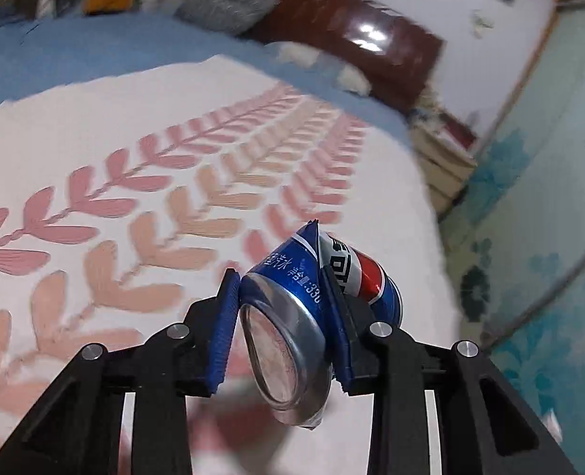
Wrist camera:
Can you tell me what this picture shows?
A dark gripper is holding a shiny blue, red and silver object above a pale fabric surface printed with rows of leaves, with a blurry background behind it.
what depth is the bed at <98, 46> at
The camera is 63.2 centimeters from the bed at <98, 46>.
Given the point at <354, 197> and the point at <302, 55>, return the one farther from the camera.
The point at <302, 55> lies farther out.
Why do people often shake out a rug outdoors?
Shaking it outdoors gets rid of dust and crumbs without spreading them around the house.
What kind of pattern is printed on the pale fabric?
It has rows of leafy sprigs in dusty pink and tan.
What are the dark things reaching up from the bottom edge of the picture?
They are the black fingers of a gripper.
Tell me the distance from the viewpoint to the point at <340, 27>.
Around 147.5 centimeters.
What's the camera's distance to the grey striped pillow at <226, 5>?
It's about 125.8 centimeters away.
